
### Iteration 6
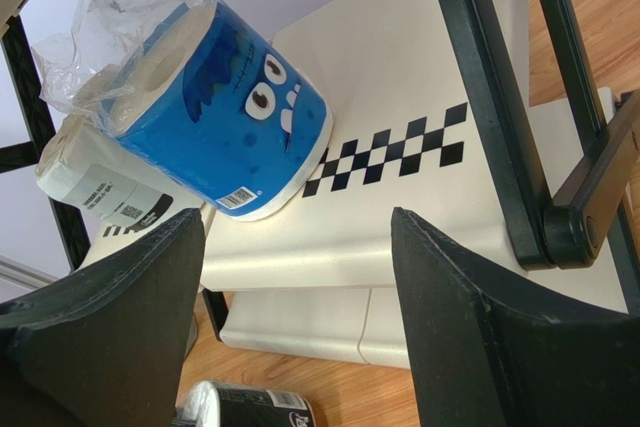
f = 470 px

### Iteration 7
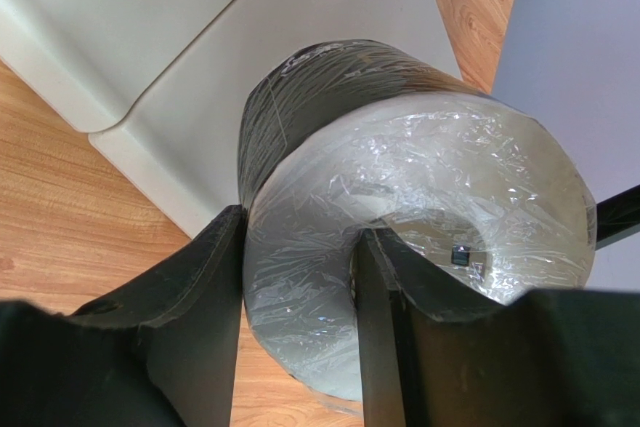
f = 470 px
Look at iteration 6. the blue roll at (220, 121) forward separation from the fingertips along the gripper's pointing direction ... 4.0 inches
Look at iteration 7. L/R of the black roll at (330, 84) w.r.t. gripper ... Right
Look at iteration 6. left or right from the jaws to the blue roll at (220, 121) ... Left
